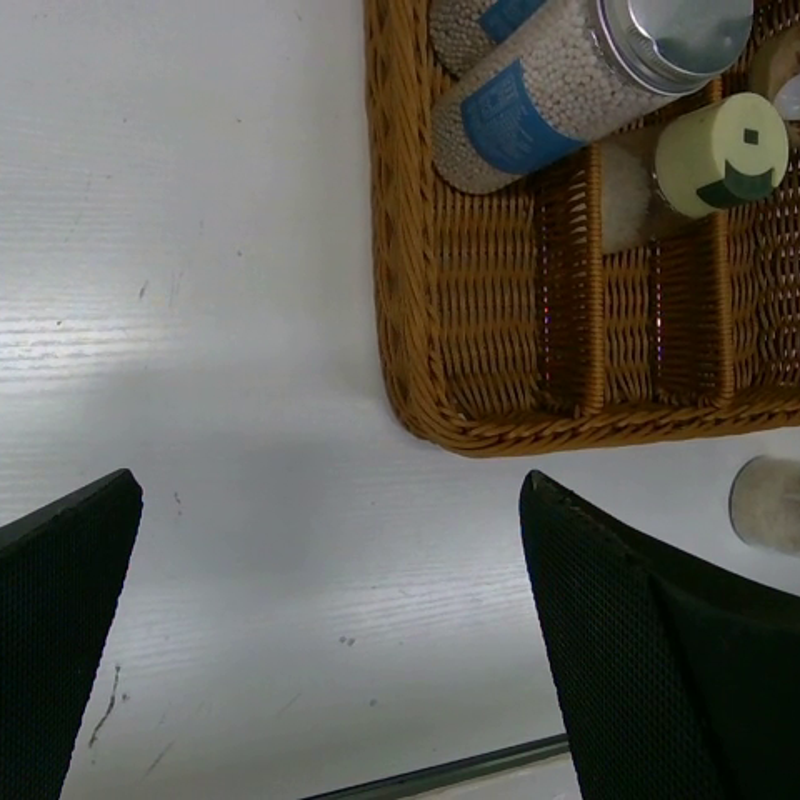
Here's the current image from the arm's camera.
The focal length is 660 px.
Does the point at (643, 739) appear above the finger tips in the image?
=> no
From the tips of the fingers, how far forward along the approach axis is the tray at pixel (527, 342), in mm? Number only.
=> 187
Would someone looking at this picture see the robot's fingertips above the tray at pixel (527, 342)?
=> no
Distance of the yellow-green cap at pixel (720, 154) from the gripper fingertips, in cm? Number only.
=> 24.7
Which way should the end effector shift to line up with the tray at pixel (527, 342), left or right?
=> right
